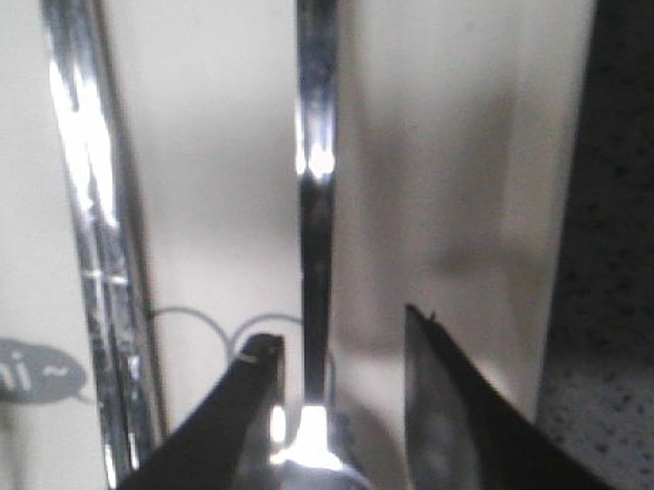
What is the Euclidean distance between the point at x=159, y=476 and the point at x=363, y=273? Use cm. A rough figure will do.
7 cm

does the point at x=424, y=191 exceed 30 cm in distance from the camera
No

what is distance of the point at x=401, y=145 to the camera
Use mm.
126 mm

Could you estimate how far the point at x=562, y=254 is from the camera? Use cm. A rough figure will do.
13 cm

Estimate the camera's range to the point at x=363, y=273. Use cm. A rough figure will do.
14 cm

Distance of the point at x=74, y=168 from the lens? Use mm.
139 mm

